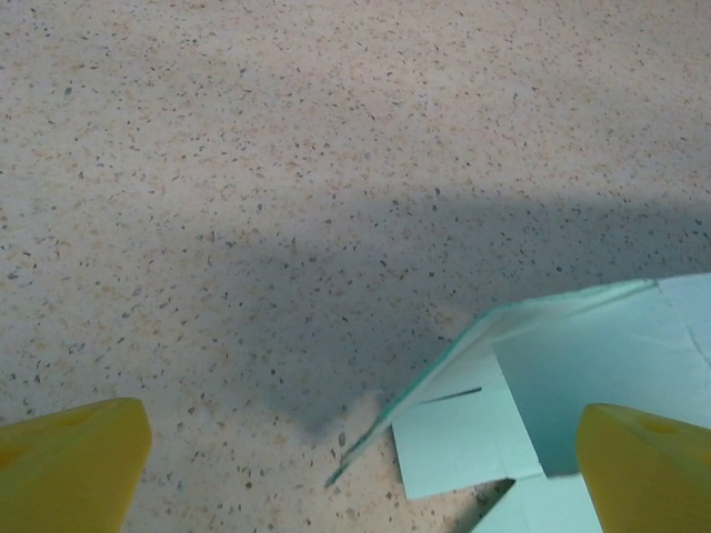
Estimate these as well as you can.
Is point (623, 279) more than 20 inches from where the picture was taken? no
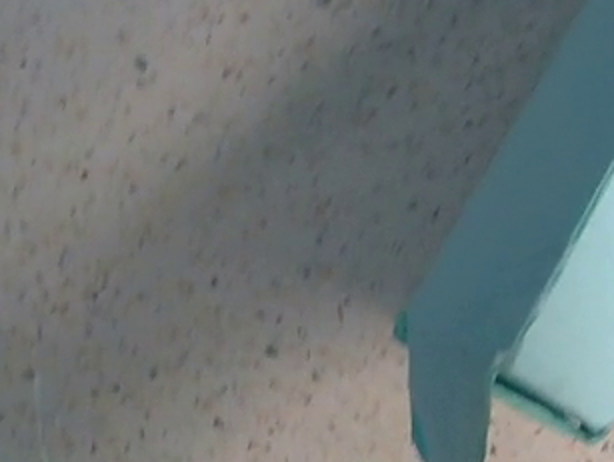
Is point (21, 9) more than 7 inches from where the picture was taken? yes
